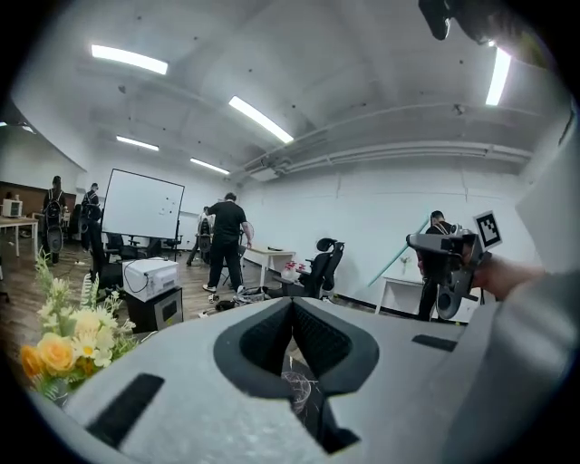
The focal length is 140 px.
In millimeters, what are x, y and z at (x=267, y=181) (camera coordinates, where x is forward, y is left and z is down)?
(4646, 777, -1741)

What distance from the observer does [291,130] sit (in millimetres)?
2872

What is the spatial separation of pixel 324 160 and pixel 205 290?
3.445 metres

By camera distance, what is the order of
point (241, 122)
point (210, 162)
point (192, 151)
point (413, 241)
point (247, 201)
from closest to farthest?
point (413, 241) → point (241, 122) → point (192, 151) → point (210, 162) → point (247, 201)

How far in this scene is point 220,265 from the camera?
2.147 meters

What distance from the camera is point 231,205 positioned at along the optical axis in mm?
2172

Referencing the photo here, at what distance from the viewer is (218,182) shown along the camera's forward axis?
5.049m

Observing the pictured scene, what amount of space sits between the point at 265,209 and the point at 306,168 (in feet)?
6.612

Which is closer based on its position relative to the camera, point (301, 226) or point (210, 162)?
point (301, 226)

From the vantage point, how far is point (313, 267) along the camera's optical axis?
4.339 ft

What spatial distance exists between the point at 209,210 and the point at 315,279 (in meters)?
1.978

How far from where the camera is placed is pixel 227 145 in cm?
344.2

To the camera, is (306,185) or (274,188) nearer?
(306,185)

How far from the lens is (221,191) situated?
17.005ft

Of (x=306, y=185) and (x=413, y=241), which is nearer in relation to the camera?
(x=413, y=241)

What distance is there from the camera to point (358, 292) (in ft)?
7.765

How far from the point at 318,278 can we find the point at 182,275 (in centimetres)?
280.6

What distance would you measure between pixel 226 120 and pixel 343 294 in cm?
459.9

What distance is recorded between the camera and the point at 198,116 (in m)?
2.234

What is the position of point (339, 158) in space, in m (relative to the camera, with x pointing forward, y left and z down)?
(2.470, -0.996, -1.462)

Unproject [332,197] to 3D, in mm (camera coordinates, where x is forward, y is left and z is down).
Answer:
(3016, -973, -776)

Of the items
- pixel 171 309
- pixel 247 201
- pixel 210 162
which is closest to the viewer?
pixel 171 309

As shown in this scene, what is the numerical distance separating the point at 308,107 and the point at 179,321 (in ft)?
12.846
